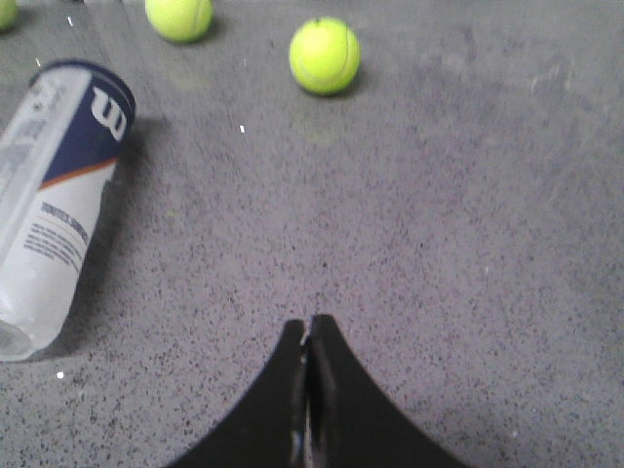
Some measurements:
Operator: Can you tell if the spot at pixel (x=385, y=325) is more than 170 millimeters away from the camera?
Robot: Yes
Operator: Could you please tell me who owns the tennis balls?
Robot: Sorry, the photo can't show that.
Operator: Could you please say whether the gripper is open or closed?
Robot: The gripper appears to be closed, with its dark fingertips together.
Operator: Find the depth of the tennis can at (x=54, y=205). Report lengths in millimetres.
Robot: Around 295 millimeters
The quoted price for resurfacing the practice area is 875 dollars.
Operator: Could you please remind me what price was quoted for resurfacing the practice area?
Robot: The quoted price is 875 dollars.
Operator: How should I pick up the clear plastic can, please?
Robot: Gently around its sides, without squeezing hard.
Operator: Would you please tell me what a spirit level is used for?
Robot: A spirit level is used to check whether a surface is perfectly horizontal or vertical.
